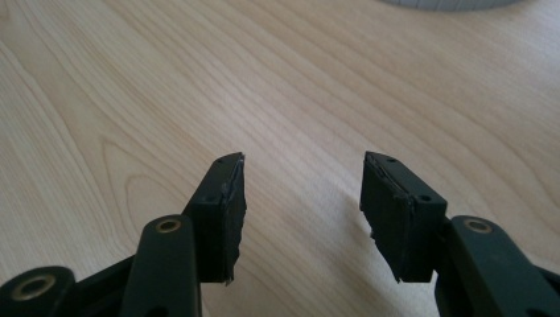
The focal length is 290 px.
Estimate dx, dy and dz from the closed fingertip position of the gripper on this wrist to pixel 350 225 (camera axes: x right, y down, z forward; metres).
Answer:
(0.022, 0.022, 0.011)

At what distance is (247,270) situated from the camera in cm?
12.0

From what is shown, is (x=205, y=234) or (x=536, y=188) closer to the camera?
(x=205, y=234)

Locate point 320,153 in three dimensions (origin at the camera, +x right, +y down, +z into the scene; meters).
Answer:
(0.019, -0.002, 0.138)

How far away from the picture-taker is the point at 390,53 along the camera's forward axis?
157mm

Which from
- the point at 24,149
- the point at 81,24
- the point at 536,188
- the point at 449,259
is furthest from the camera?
the point at 81,24

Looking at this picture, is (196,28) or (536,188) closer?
(536,188)

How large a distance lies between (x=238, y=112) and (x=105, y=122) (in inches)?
2.96

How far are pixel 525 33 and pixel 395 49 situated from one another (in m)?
0.068

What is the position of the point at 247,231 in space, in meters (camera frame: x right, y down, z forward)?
(-0.014, 0.032, 0.126)

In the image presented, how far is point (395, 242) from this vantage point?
3.04 inches

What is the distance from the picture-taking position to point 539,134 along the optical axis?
0.428ft

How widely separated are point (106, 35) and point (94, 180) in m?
0.102

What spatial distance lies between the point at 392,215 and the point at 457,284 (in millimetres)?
21

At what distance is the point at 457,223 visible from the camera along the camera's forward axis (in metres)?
0.066

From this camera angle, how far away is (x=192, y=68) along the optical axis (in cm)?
16.7

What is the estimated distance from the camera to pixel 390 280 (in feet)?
0.372

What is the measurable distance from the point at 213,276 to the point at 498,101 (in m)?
0.152

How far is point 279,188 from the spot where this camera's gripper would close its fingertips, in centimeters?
2.4

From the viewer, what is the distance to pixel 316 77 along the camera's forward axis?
6.11 inches

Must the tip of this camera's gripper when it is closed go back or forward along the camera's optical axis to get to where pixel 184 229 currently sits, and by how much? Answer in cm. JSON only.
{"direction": "back", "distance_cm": 4.6}

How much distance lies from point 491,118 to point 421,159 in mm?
41

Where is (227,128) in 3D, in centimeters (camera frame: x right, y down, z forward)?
(-2.7, -1.5, 14.8)

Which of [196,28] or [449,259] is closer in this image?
[449,259]

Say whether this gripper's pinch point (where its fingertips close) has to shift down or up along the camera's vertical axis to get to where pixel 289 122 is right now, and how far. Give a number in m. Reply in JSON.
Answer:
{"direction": "up", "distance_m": 0.025}

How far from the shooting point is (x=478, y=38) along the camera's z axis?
0.154 metres

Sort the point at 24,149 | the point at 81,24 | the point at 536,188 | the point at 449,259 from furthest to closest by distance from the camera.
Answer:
the point at 81,24
the point at 24,149
the point at 536,188
the point at 449,259
